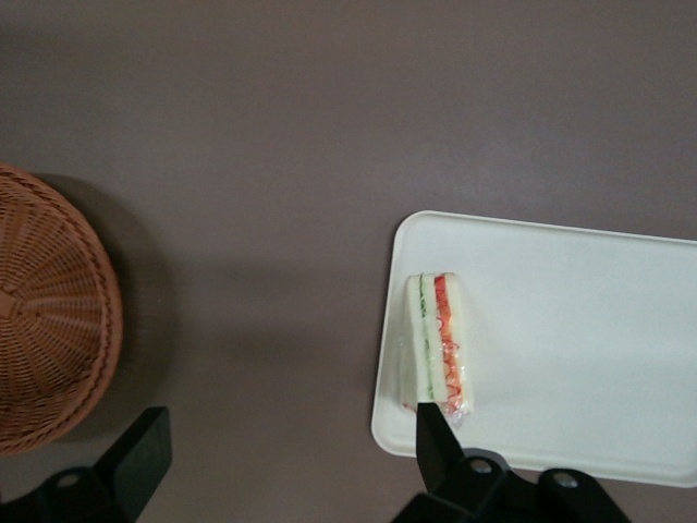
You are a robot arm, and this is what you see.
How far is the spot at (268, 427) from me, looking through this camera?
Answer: ~46.8 cm.
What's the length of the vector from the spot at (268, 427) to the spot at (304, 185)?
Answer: ~26.8 cm.
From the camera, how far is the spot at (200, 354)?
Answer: ~46.2 cm.
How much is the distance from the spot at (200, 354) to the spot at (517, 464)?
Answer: ~37.0 cm.
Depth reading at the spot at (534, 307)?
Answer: ~44.8 cm.
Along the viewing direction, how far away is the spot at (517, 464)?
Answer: ~46.4 cm.
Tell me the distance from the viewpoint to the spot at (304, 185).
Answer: ~44.3 cm.
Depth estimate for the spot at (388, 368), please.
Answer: ~45.6 cm.
